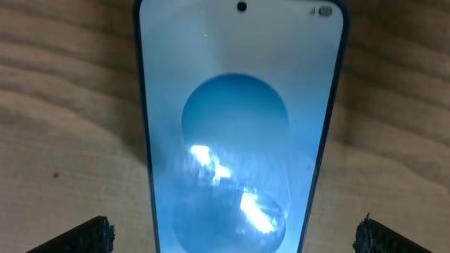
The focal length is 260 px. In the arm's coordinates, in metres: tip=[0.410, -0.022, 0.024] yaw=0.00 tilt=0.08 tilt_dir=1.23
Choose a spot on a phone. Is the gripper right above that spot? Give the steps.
Phone: at (240, 58)
Where the gripper would land: (233, 194)
Error right in the image ≈ 0.002 m
Error up in the image ≈ 0.060 m
Image right, in the arm's axes = (cos(yaw), sin(yaw)) = (cos(0.00), sin(0.00)) = (1.000, 0.000)
Image up, in the arm's axes = (-sin(yaw), cos(yaw)) = (0.000, 1.000)
Move = error right × image right + error up × image up = 0.002 × (1.000, 0.000) + 0.060 × (0.000, 1.000) = (0.002, 0.060) m
Goal = tip + move = (0.410, -0.022) + (0.002, 0.060) = (0.412, 0.038) m
Length of the move = √(0.002² + 0.060²) = 0.060 m
Lined up (within 0.02 m)? 0.060 ≥ 0.02, so no
